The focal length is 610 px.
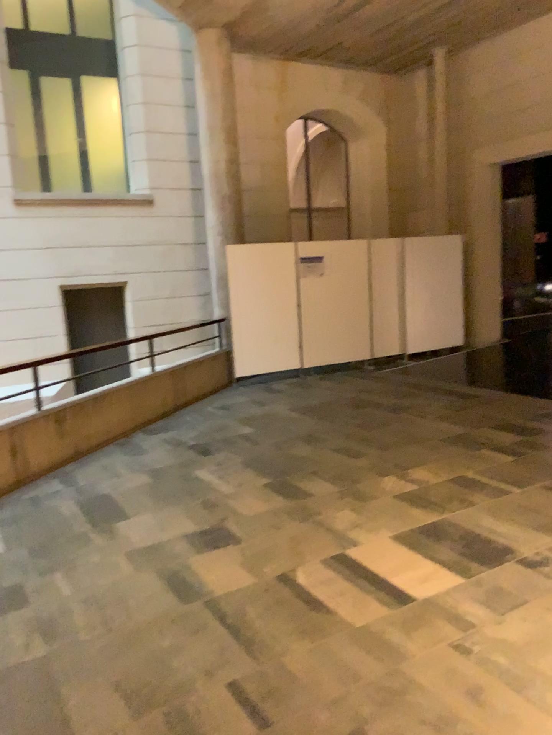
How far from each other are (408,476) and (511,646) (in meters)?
1.97

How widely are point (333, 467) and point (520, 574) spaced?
74.2 inches

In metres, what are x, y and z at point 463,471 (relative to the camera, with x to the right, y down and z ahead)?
(1.35, 0.77, 4.44)

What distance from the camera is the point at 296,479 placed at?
453cm

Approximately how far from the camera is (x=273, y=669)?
7.89ft

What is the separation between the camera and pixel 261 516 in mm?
3893

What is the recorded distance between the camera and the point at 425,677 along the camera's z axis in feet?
7.56

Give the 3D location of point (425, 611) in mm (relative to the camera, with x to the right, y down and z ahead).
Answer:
(667, 1109, 2736)

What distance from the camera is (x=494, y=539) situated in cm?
338

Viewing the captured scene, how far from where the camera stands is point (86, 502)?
14.1 feet

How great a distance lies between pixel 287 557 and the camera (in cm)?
333

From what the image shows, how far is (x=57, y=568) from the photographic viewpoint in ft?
11.0

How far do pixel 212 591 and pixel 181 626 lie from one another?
0.30 m

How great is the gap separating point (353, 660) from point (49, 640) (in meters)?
1.35

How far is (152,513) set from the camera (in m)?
4.03

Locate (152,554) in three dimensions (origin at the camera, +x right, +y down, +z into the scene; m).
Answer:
(-0.71, 1.07, 3.45)
